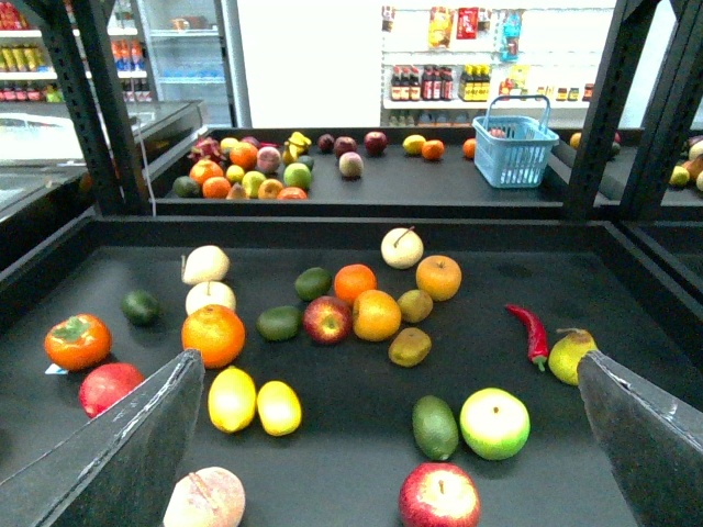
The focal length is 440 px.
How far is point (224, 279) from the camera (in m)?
0.947
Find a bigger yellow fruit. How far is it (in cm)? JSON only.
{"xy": [231, 399], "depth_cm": 58.1}
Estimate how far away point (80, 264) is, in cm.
100.7
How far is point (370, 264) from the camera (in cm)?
100.1
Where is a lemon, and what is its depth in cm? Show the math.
Position in the image: (278, 407)
Edges: (271, 381), (287, 435)
Size in the image = sqrt((287 - 271)^2 + (435 - 381)^2) = 56 px
True size ≈ 7.7 cm
Depth = focal length * true size / size in the image = 440 * 7.7 / 56 = 60.5 cm
